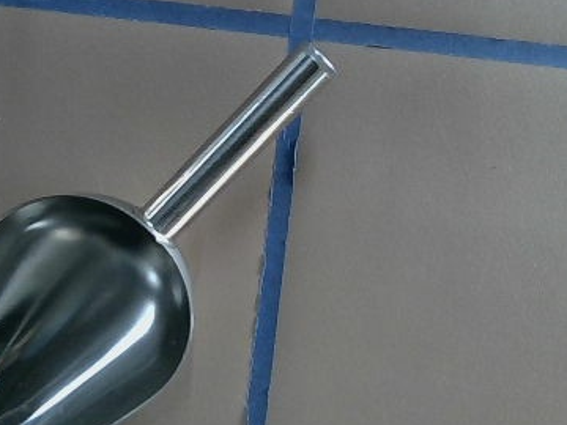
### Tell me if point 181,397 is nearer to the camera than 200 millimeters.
no

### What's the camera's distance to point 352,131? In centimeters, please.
34.2 centimeters

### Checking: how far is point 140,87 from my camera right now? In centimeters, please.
33.4 centimeters

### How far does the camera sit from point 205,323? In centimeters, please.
34.0 centimeters

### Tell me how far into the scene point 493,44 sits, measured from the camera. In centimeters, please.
34.5 centimeters

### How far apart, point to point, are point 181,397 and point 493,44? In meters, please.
0.219 meters

